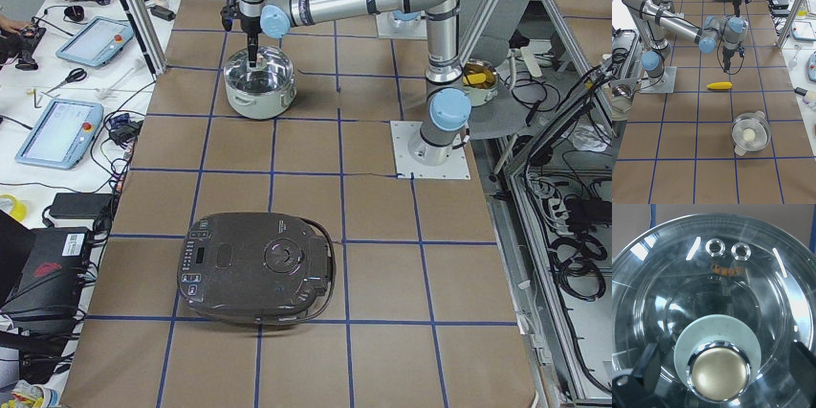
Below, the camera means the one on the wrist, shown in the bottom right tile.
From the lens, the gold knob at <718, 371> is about 0.141 m away.
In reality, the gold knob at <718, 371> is 0.037 m wide.
